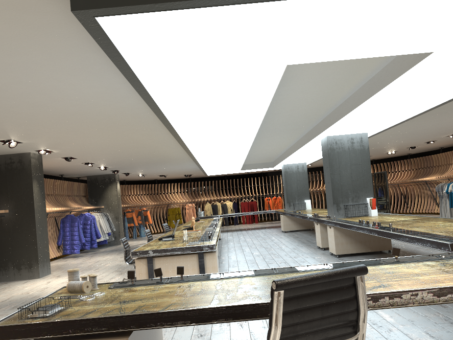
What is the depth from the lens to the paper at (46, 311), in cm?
270.5
